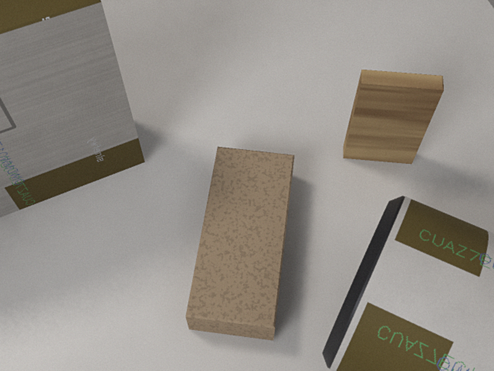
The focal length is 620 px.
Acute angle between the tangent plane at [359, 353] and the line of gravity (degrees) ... 25°
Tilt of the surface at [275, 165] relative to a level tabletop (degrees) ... 0°
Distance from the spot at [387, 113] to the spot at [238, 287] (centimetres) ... 10.4cm
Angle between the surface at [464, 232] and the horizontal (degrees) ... 33°
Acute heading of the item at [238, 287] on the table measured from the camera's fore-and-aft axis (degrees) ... 8°
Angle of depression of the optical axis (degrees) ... 60°
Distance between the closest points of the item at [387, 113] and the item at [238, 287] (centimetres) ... 2.8cm
